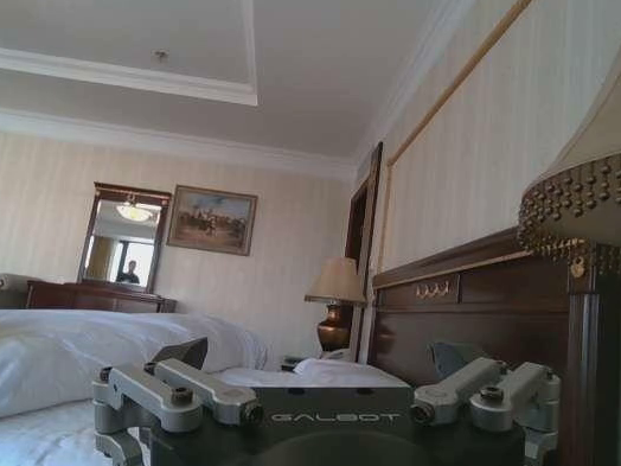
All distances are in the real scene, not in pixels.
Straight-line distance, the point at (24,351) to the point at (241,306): 3.31 metres.
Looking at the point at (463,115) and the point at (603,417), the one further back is the point at (463,115).
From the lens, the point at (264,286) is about 4.46 metres away.
